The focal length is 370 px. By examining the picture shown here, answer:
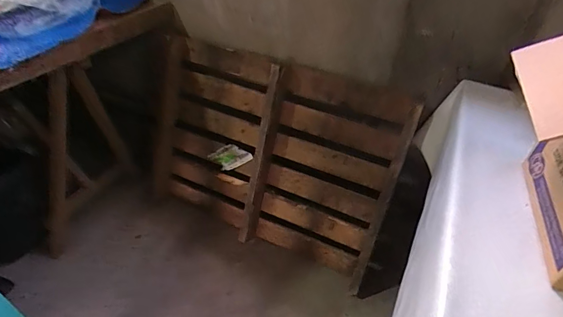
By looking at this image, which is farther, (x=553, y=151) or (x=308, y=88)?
(x=308, y=88)

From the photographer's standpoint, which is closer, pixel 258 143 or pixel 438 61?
pixel 438 61

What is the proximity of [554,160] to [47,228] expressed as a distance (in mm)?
1516

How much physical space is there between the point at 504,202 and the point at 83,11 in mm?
1203

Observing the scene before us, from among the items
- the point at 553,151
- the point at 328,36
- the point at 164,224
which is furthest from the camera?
the point at 164,224

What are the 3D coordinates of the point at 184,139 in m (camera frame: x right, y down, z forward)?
(-0.409, -0.078, 1.546)

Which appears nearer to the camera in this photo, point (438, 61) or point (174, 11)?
point (438, 61)

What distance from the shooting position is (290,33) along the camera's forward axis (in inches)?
49.22

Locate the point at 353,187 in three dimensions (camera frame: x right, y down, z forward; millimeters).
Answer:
(255, 104, 1301)

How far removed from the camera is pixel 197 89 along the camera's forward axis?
1.432 meters

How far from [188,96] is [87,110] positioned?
365mm

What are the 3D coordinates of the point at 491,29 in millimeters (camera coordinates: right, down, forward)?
(559, -342, 978)

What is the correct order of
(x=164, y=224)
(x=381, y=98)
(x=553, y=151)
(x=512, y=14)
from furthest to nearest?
(x=164, y=224) → (x=381, y=98) → (x=512, y=14) → (x=553, y=151)

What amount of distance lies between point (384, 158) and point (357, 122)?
0.490 feet

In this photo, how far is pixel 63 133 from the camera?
1.360m

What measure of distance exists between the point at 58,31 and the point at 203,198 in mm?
805

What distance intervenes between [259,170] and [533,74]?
0.947 meters

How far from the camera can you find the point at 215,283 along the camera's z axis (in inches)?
52.56

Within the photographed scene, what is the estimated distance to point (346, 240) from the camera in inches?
53.44

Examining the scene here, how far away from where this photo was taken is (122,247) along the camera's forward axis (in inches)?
56.14

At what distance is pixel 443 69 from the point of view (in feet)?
3.444

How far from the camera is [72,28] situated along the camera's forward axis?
105.7 cm

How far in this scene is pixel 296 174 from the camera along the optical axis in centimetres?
137.3
